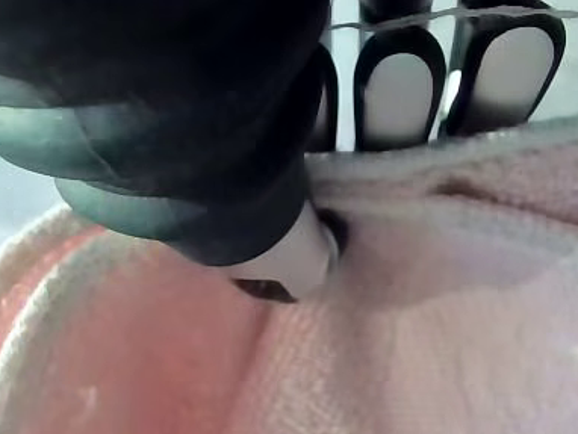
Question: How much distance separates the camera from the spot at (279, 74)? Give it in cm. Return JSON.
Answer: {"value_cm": 6.2}

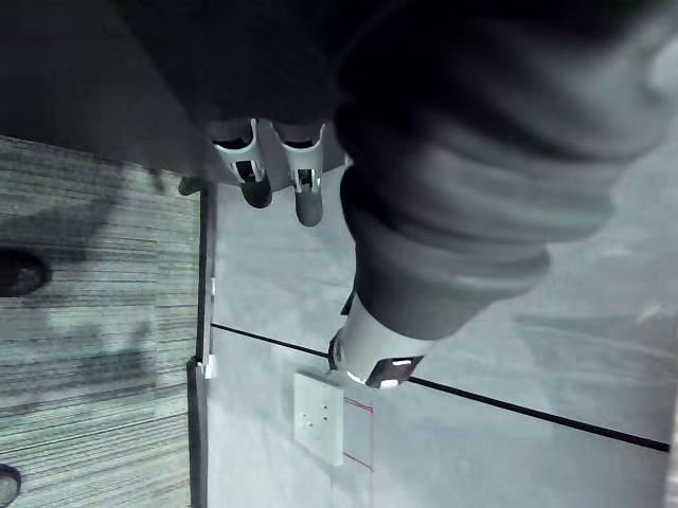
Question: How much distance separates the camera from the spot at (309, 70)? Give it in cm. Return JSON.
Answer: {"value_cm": 5.7}

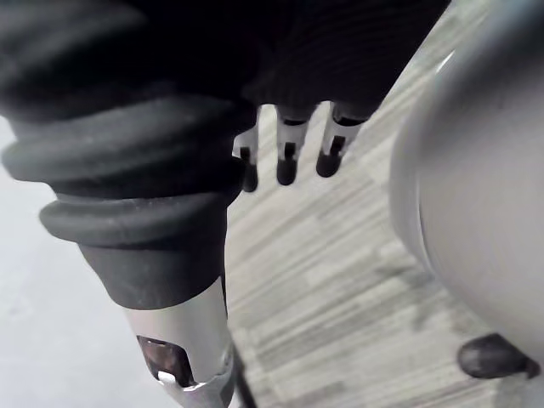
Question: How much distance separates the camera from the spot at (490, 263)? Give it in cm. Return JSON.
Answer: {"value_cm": 15.2}

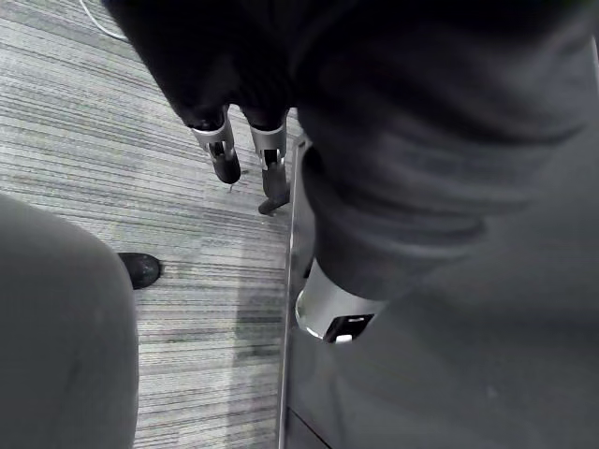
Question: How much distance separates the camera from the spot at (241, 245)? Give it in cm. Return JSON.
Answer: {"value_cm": 60.9}

